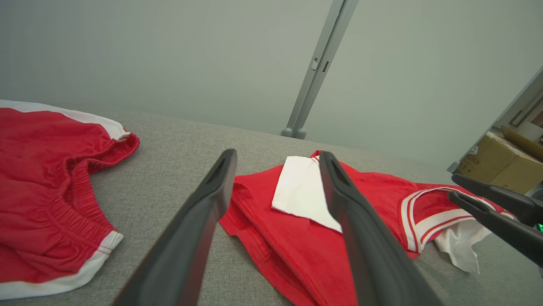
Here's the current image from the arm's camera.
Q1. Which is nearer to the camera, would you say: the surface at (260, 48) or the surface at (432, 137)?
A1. surface at (260, 48)

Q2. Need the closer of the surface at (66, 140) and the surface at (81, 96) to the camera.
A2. surface at (66, 140)

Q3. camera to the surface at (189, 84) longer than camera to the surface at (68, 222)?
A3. Yes

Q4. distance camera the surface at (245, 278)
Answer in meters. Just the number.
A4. 0.184

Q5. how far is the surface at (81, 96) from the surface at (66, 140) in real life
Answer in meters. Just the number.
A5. 0.382

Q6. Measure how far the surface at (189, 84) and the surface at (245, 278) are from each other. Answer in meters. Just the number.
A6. 0.515

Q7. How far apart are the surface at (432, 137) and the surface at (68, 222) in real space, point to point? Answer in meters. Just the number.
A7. 1.136

